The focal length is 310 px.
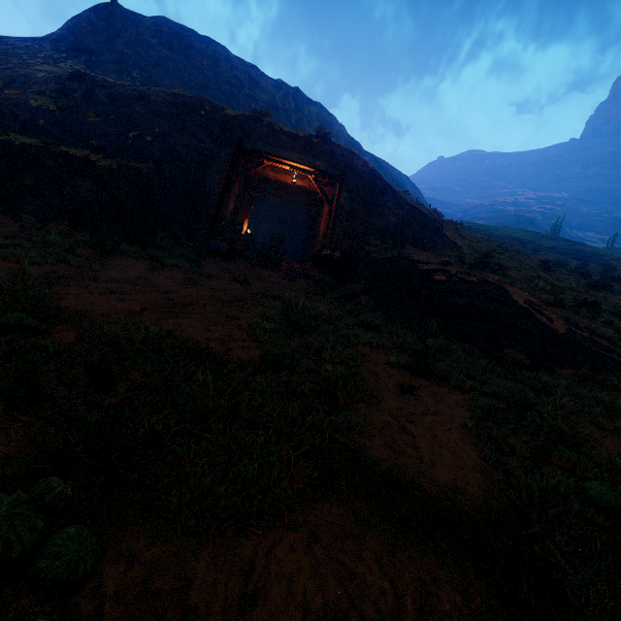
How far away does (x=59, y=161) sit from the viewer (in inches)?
418

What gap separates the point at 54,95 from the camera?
1725 cm

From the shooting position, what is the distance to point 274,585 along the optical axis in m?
1.47

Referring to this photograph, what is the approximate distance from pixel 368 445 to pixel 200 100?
2237cm

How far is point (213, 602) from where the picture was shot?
1.35 meters

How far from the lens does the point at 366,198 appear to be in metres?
17.4

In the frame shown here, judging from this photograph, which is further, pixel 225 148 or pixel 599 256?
pixel 599 256

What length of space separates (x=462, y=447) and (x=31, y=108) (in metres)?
21.4

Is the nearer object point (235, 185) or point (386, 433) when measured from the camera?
point (386, 433)

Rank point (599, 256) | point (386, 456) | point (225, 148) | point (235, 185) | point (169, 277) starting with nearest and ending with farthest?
1. point (386, 456)
2. point (169, 277)
3. point (235, 185)
4. point (225, 148)
5. point (599, 256)

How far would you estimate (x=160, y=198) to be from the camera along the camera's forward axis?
12859mm

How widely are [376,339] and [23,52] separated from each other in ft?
125

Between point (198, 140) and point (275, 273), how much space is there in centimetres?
927

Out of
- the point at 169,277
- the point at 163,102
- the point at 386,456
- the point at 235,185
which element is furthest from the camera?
the point at 163,102

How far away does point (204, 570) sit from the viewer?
145cm

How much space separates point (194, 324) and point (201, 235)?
1044cm

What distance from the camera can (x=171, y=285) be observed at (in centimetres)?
704

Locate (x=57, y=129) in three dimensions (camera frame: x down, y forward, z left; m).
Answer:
(-8.14, 13.97, 11.37)

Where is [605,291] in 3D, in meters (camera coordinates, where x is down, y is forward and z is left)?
(-0.80, 13.09, -12.46)

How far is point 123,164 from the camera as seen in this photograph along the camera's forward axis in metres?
12.4

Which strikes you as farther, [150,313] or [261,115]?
[261,115]

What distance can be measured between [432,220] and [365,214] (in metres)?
5.08

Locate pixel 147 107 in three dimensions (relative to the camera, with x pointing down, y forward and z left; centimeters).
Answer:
(-1135, 1734, 913)
